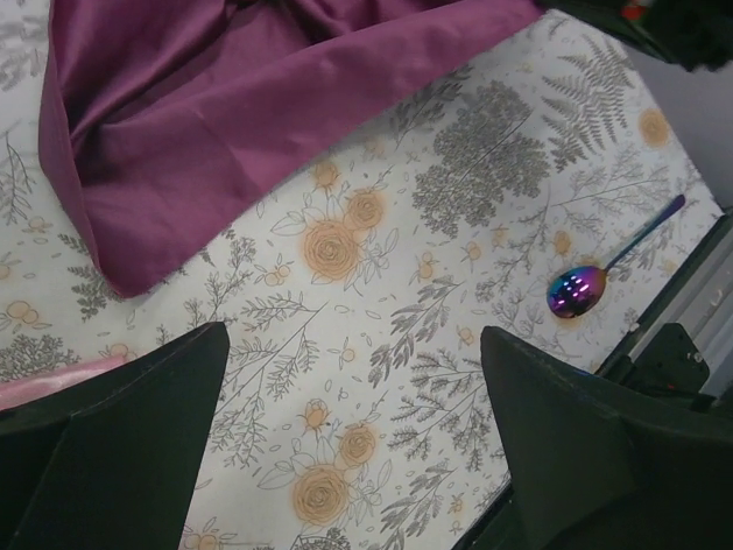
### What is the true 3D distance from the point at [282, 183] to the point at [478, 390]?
22.1 cm

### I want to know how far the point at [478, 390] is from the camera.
36.6 cm

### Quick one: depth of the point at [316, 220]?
33.0 cm

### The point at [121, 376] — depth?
9.5 cm

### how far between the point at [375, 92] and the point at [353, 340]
17.1 cm

